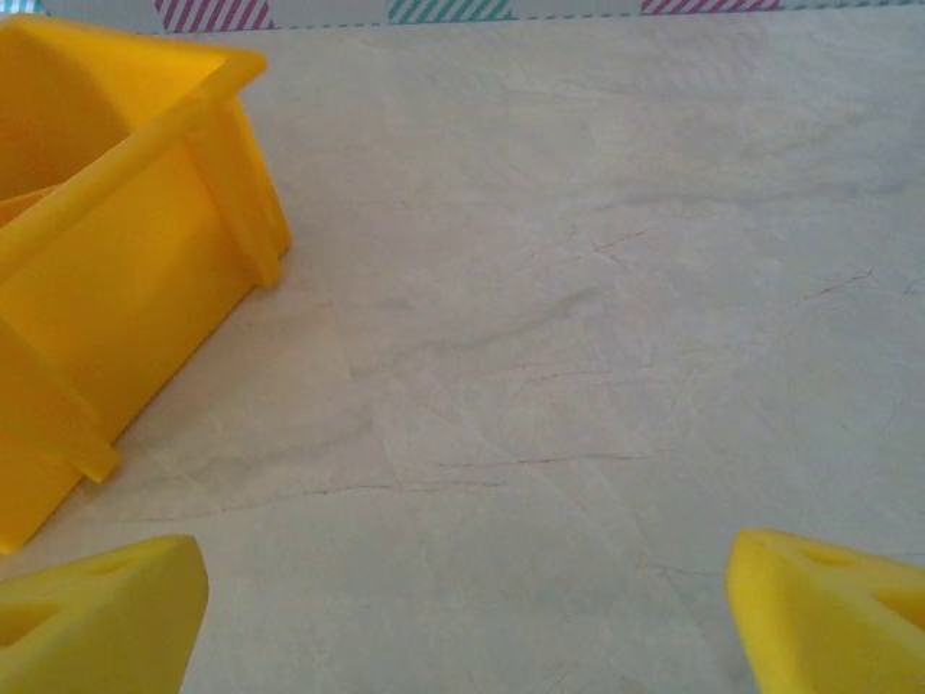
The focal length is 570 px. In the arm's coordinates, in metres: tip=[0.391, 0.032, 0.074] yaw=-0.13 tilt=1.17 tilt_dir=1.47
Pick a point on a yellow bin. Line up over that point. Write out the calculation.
Yellow bin: at (142, 223)
Where the gripper would land: (479, 654)
Error right in the image ≈ -0.094 m
Error up in the image ≈ 0.102 m
Image right, in the arm's axes = (cos(yaw), sin(yaw)) = (cos(-0.13), sin(-0.13)) = (0.992, -0.130)
Image up, in the arm's axes = (-sin(yaw), cos(yaw)) = (0.130, 0.992)
Move = error right × image right + error up × image up = -0.094 × (0.992, -0.130) + 0.102 × (0.130, 0.992) = (-0.080, 0.113) m
Goal = tip + move = (0.391, 0.032) + (-0.080, 0.113) = (0.311, 0.145) m
Distance to move = √((-0.080)² + 0.113²) = 0.138 m
Lined up to begin with (within 0.02 m)? 0.138 ≥ 0.02, so no
